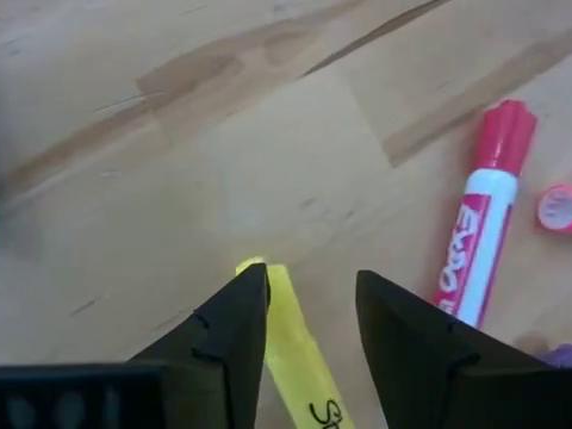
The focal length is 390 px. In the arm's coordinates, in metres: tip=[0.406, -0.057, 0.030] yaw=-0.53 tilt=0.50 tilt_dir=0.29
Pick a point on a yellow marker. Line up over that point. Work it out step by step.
Yellow marker: at (297, 347)
Where the gripper would land: (294, 278)
Error right in the image ≈ -0.003 m
Error up in the image ≈ -0.019 m
Image right, in the arm's axes = (cos(yaw), sin(yaw)) = (cos(-0.53), sin(-0.53)) = (0.863, -0.506)
Image up, in the arm's axes = (-sin(yaw), cos(yaw)) = (0.506, 0.863)
Move = error right · image right + error up · image up = -0.003 · (0.863, -0.506) + (-0.019) · (0.506, 0.863) = (-0.012, -0.015) m
Target = tip + move = (0.406, -0.057) + (-0.012, -0.015) = (0.394, -0.072) m
Length of the move = √((-0.012)² + (-0.015)²) = 0.019 m
Lined up before the move (within 0.02 m)? 0.019 < 0.02, so yes
